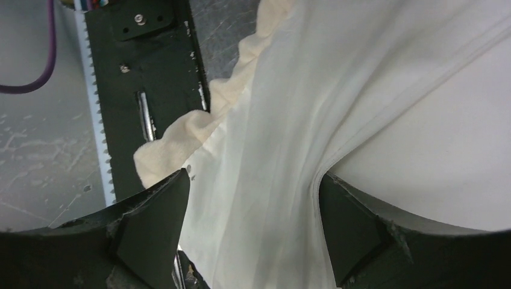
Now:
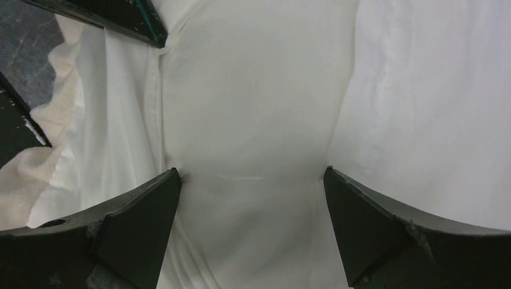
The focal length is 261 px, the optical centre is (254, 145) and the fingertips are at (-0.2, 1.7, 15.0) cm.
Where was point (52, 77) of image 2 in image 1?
[231, 58]
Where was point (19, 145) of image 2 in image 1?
[188, 102]
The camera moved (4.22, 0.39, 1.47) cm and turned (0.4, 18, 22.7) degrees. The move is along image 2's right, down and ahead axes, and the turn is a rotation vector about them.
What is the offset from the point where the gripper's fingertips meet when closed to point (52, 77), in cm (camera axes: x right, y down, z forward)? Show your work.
Same point in image 1: (231, 58)
Lens distortion: small
Without the rotation = (231, 58) rotated by (-0.4, -18, -22.7) degrees = (109, 85)
Shift in x = 109 - 52 = 57 px
Pixels from centre = 109 - 254 = -145 px
Depth = (focal length * move right - pixels from centre * move ahead) / shift = (261 * 4.22 - (-145) * 1.47) / 57 = (1101.42 - (-213.15)) / 57 = 1314.57 / 57 = 23.1 cm
Right of the camera: about -18.1 cm
Down from the camera: about -6.1 cm
Offset = (right, down, depth) - fingertips = (-18.1, -6.1, 23.1) - (-0.2, 1.7, 15.0) = (-17.9, -7.8, 8.1) cm
Is that point where the fingertips would close? no
